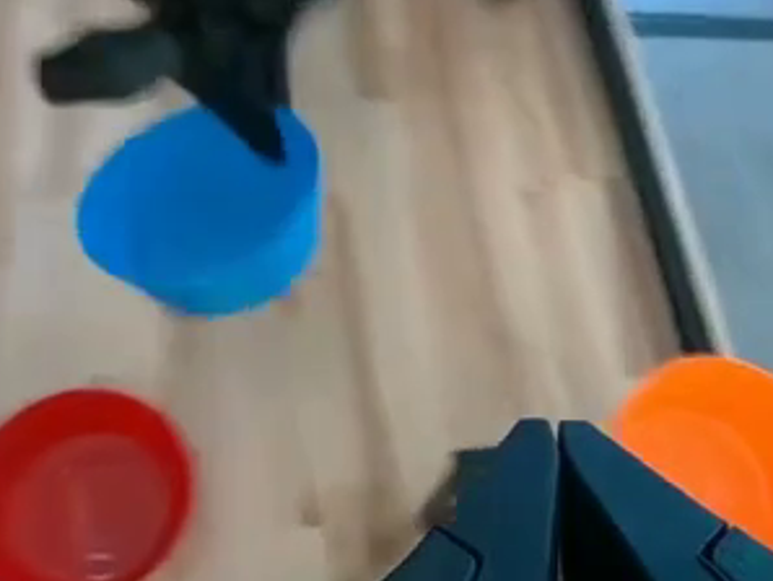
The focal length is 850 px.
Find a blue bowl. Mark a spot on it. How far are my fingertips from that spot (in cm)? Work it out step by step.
Where the fingertips would meet: at (576, 469), depth ~ 10.9 cm
Blue bowl: at (195, 213), depth ~ 43.5 cm
Ahead = object depth - fingertip depth = 43.5 - 10.9 = 32.6 cm
Right of the fingertips ~ -16.4 cm
Down from the fingertips ~ -7.6 cm
Straight-line distance = sqrt(ahead**2 + right**2 + down**2) = sqrt(32.6**2 + (-16.4)**2 + (-7.6)**2) = 37.3 cm
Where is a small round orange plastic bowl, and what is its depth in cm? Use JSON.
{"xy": [714, 421], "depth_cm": 42.8}
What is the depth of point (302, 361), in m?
0.554
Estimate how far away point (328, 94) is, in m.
0.644
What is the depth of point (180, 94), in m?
0.611
